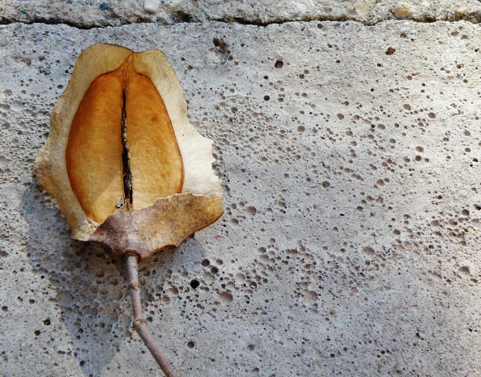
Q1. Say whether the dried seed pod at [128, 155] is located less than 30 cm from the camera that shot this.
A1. Yes.

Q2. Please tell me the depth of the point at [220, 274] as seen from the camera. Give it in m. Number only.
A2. 0.134

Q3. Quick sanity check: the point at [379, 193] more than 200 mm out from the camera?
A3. No.

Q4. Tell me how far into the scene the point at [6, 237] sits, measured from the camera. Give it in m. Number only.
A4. 0.132

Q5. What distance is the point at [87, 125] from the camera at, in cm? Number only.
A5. 12.9

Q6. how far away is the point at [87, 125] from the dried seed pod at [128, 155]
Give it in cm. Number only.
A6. 1.0

